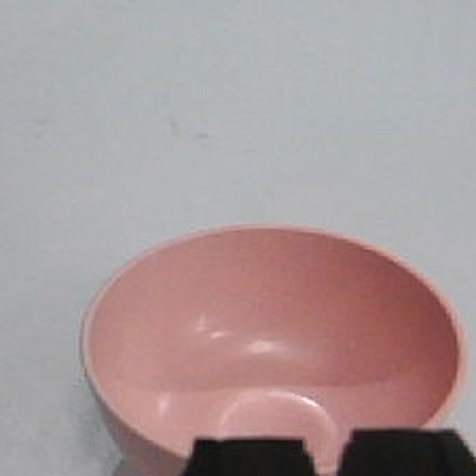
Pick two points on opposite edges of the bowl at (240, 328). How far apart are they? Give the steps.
True span ≈ 13.0 cm
Edge pixels: (83, 357), (464, 357)
Span in pixels = 464 − 83 = 381 px
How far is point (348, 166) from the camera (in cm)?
57.9
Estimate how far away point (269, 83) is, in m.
0.66
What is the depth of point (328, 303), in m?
0.42
